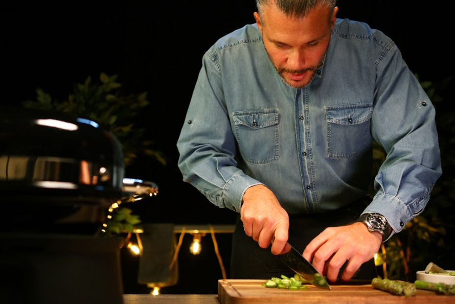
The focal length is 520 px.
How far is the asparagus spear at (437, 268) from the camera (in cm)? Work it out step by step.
Opposite edges: (424, 271), (447, 272)
Physical size: about 6.5 cm
Apparent size = sqrt((447 - 424)^2 + (272 - 271)^2) = 23 px
Depth = focal length * physical size / apparent size = 520 * 6.5 / 23 = 147.0 cm
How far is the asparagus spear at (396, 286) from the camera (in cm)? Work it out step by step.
Opposite edges: (371, 284), (416, 290)
Physical size: about 11.2 cm
Apparent size = sqrt((416 - 371)^2 + (290 - 284)^2) = 45 px
Depth = focal length * physical size / apparent size = 520 * 11.2 / 45 = 129.4 cm
